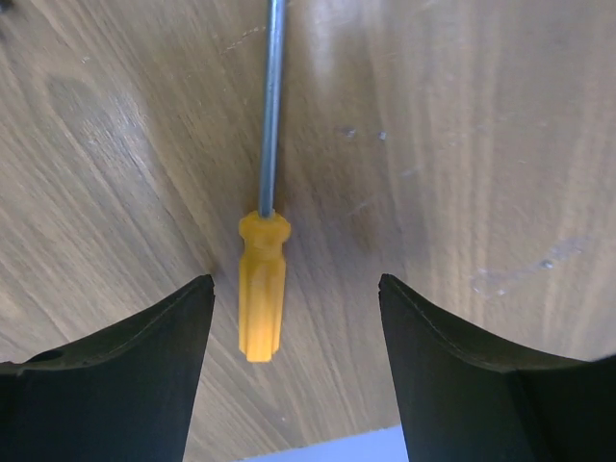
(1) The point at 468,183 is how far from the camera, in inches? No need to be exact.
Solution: 6 in
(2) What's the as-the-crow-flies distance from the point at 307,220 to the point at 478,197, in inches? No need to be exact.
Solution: 3 in
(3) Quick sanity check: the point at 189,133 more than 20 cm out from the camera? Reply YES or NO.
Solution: NO
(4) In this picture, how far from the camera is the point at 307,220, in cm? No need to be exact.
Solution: 14 cm
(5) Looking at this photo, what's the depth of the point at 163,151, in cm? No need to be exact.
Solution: 12 cm
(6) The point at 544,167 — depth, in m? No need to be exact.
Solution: 0.14 m
